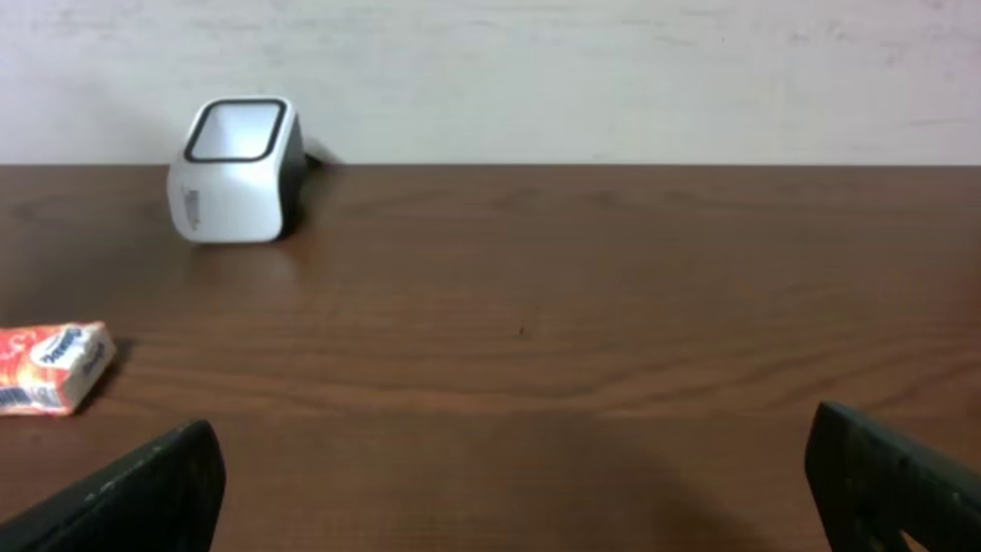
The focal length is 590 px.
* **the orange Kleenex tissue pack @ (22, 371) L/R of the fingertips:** left
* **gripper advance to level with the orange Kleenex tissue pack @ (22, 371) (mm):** 180
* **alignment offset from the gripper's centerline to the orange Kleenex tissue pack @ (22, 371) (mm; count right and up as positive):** -256, -114
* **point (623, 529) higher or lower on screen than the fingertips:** lower
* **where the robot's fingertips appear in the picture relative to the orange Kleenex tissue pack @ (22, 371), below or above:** below
